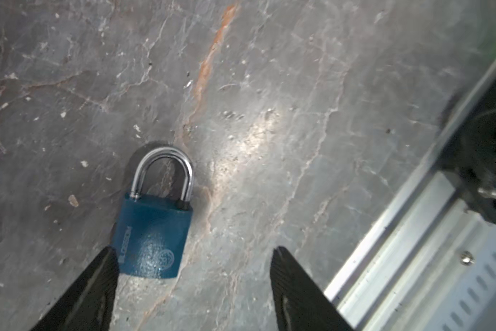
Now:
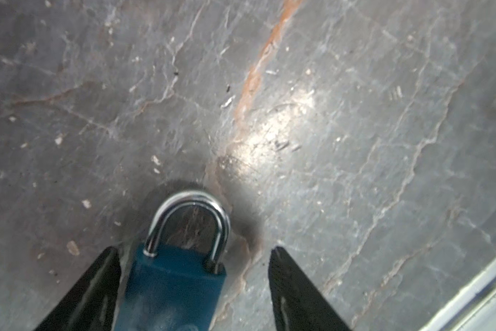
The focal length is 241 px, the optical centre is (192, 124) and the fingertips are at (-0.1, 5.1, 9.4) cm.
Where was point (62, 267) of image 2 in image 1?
[64, 217]
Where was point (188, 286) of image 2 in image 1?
[165, 218]
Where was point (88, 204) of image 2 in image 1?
[85, 163]
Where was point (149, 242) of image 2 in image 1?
[133, 186]
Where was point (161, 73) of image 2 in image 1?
[139, 63]
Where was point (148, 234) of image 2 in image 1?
[133, 183]
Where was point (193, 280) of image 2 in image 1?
[169, 213]
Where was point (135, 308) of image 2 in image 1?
[124, 238]
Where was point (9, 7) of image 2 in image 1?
[28, 18]
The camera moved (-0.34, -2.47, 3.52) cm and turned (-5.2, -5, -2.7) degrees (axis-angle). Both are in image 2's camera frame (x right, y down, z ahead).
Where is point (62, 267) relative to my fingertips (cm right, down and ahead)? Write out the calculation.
In image 1: (64, 217)
Lens distortion: small
With the camera's turn undone = (64, 217) rotated by (5.2, 5, 2.7) degrees = (90, 184)
Disparity in y = 184 - 267 = -83 px
Pixels from centre = 184 - 124 = 60 px
Depth = (focal length * move down - pixels from centre * move ahead) / disparity = (241 * (-2.47) - 60 * 3.52) / (-83) = (-595.27 - 211.2) / (-83) = -806.47 / (-83) = 9.7 cm
Right of the camera ~ -5.2 cm
Down from the camera ~ 5.4 cm
From the fingertips = (right, down, depth) - fingertips = (-5.2, 5.4, 9.7) - (-0.1, 5.1, 9.4) = (-5.1, 0.3, 0.3) cm
Is that point where the fingertips would close? no
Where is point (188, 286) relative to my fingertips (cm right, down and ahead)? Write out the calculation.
In image 1: (165, 218)
Lens distortion: small
With the camera's turn undone = (165, 218) rotated by (5.2, 5, 2.7) degrees = (183, 192)
Disparity in y = 192 - 286 = -94 px
Pixels from centre = 192 - 124 = 68 px
Depth = (focal length * move down - pixels from centre * move ahead) / disparity = (241 * (-2.47) - 68 * 3.52) / (-94) = (-595.27 - 239.36) / (-94) = -834.63 / (-94) = 8.9 cm
Right of the camera ~ -0.2 cm
Down from the camera ~ 5.6 cm
From the fingertips = (right, down, depth) - fingertips = (-0.2, 5.6, 8.9) - (-0.1, 5.1, 9.4) = (-0.1, 0.5, -0.5) cm
Is that point where the fingertips would close? yes
